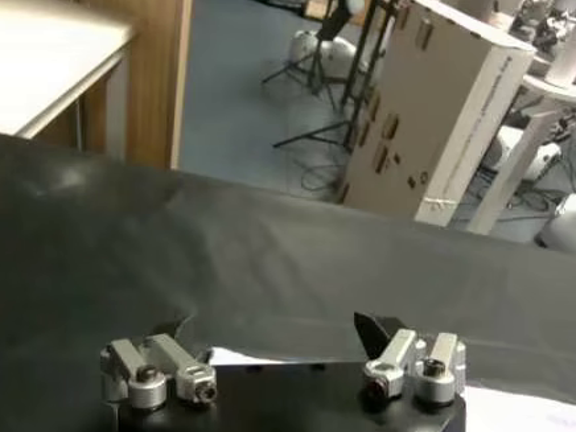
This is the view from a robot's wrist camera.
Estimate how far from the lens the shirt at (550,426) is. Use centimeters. Looks like 28.8 centimeters.
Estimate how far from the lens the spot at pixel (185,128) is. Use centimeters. Looks like 234.5 centimeters.
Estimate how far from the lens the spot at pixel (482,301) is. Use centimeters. Looks like 37.6 centimeters.
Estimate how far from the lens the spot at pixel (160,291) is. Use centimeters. Looks like 29.9 centimeters.
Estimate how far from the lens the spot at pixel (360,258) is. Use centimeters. Looks like 38.4 centimeters.
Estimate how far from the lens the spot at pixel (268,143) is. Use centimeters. Looks like 241.9 centimeters.
